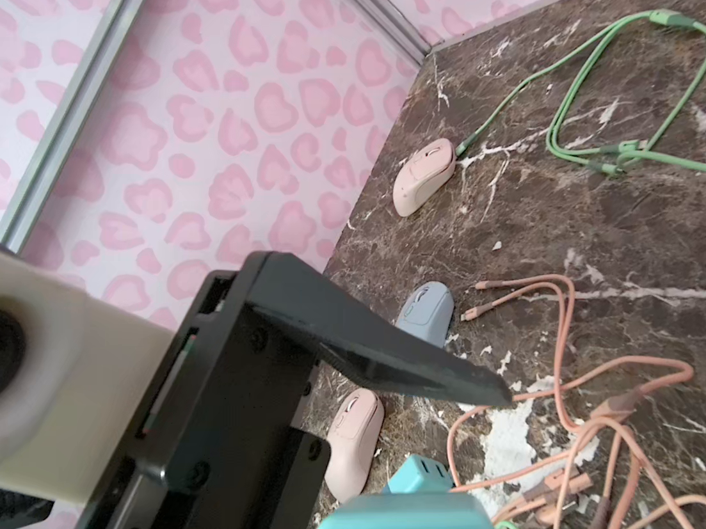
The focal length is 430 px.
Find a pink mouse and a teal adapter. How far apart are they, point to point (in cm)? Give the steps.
Pink mouse: pixel (360, 416), depth ≈ 44.7 cm
Teal adapter: pixel (424, 475), depth ≈ 33.9 cm
Difference across the image ≈ 6.2 cm
Depth difference = 44.7 - 33.9 = 10.8 cm
Straight-line distance = √(difference across the image² + depth difference²) = √(6.2² + 10.8²) = 12.5 cm
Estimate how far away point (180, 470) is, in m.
0.115
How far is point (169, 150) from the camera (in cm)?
65.5
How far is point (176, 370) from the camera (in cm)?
12.6
